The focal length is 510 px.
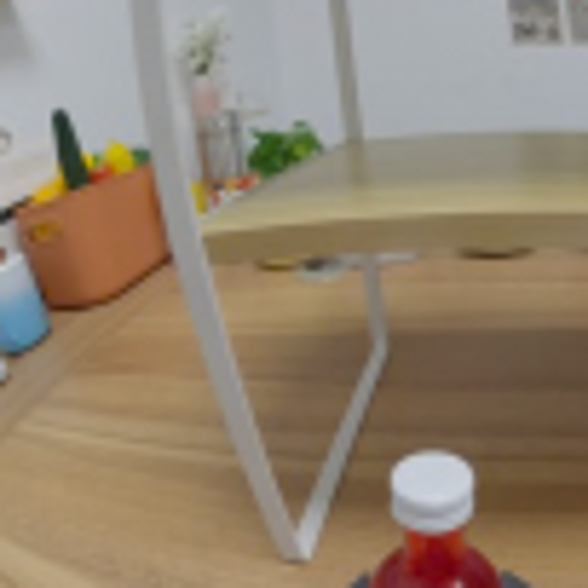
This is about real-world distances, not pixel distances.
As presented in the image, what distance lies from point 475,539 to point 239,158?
52.9 centimetres

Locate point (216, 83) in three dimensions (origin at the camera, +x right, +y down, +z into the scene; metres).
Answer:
(-0.249, -0.597, 1.349)

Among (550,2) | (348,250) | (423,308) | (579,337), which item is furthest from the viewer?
(550,2)

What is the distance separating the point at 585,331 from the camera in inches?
13.45

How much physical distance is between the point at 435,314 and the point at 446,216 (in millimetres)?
311

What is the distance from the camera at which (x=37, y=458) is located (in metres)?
0.34

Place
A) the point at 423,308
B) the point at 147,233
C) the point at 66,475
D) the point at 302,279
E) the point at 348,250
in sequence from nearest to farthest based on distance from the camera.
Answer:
the point at 348,250 < the point at 66,475 < the point at 423,308 < the point at 302,279 < the point at 147,233

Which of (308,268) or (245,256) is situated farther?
(308,268)

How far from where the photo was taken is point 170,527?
253mm

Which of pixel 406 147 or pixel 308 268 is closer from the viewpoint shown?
pixel 406 147

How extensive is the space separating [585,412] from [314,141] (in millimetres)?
1205

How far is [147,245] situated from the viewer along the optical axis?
683 mm

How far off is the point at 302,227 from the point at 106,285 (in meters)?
0.54

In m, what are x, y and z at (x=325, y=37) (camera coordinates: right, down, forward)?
(0.070, -1.005, 1.797)

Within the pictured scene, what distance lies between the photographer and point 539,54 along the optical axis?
5.022 feet

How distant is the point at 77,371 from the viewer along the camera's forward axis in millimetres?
463

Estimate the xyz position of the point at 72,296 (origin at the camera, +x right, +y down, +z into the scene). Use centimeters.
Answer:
(-30.1, -0.2, 62.9)

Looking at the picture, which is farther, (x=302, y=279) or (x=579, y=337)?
(x=302, y=279)

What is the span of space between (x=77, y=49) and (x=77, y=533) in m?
1.07

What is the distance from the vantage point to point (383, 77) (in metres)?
1.78

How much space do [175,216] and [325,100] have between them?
74.98 inches

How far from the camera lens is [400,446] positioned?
275 mm

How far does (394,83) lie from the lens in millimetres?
1777
